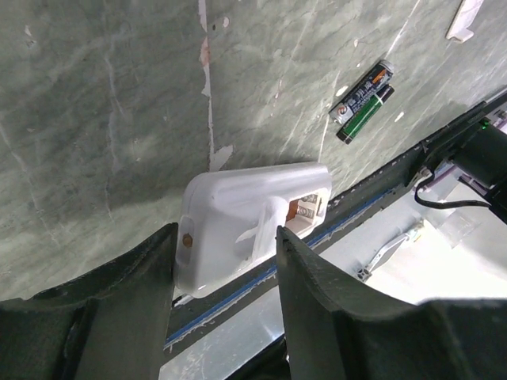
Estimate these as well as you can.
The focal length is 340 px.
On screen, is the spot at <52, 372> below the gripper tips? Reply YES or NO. YES.
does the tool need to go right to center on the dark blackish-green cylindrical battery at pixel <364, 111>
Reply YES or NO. YES
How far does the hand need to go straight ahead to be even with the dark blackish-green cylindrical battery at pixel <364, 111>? It's 9.2 cm.
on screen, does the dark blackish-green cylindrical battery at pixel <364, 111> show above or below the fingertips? The dark blackish-green cylindrical battery at pixel <364, 111> appears above the fingertips in the shot.
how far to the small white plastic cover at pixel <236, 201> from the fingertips 1.8 cm away.
